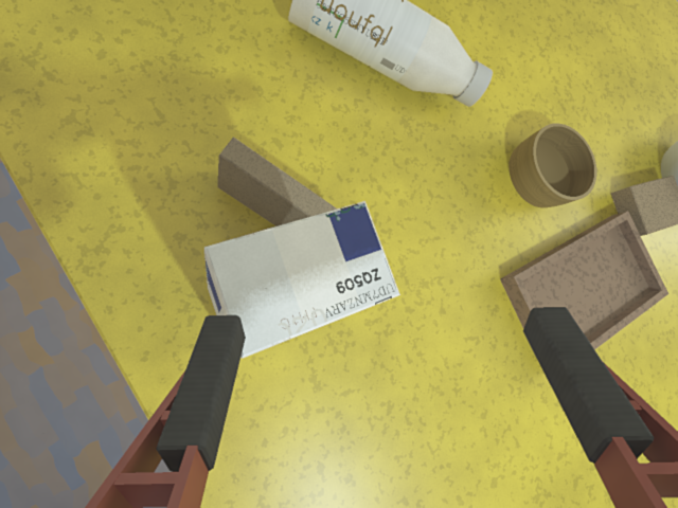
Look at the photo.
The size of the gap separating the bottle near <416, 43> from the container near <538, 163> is 0.057 metres.
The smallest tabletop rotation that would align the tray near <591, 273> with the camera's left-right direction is 26°.
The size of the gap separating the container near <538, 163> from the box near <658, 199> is 0.052 metres.
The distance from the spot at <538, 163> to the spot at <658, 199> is 0.125 metres.
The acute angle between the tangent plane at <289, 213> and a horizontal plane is 90°.
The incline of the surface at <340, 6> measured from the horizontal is 46°.
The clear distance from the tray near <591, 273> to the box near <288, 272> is 0.156 metres.
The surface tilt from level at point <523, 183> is 85°.
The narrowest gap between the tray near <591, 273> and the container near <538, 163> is 0.031 metres.
